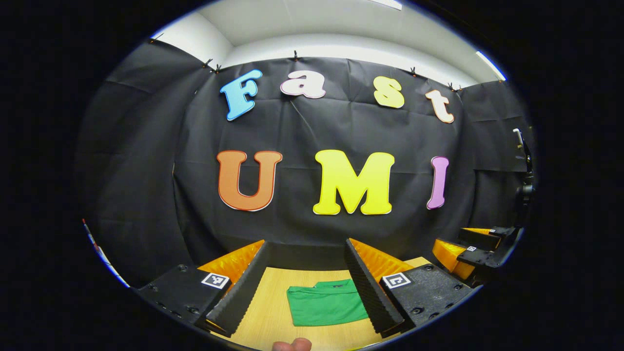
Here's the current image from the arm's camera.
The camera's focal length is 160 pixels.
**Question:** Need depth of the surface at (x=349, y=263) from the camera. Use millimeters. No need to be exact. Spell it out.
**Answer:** One hundred seventeen millimetres

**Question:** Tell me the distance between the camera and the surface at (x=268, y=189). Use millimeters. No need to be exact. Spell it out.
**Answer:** Five hundred ninety-nine millimetres

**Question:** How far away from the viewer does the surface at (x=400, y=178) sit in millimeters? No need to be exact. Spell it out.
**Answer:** Six hundred twelve millimetres

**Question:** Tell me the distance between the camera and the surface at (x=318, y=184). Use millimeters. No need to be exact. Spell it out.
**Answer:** Six hundred two millimetres

